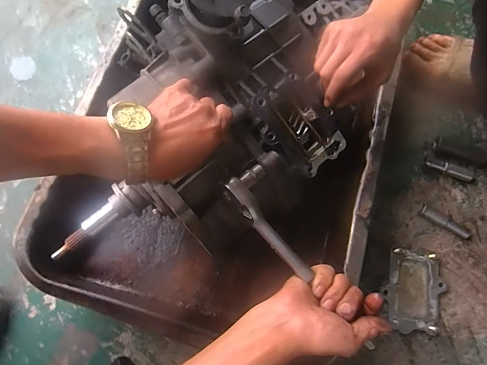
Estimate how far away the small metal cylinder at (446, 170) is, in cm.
55.8
